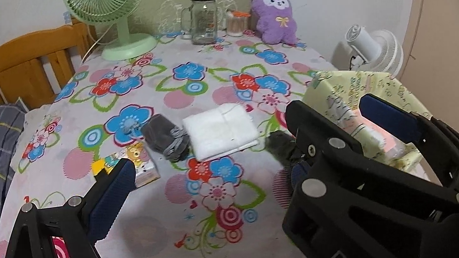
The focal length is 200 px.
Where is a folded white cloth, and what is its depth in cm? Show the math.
Location: (221, 131)
Opposite edges: (213, 108), (229, 154)
Size in the image = sqrt((229 - 213)^2 + (154 - 108)^2) = 49 px
Actual size: about 6.7 cm
Depth = focal length * actual size / size in the image = 200 * 6.7 / 49 = 27.3 cm
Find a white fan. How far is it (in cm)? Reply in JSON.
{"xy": [376, 52], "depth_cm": 57.0}
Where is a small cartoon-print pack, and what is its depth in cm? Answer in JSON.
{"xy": [143, 165], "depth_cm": 20.5}
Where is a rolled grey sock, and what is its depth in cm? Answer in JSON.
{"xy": [166, 137], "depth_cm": 21.6}
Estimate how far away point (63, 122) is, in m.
0.289
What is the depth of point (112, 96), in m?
0.350
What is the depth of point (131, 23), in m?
0.592
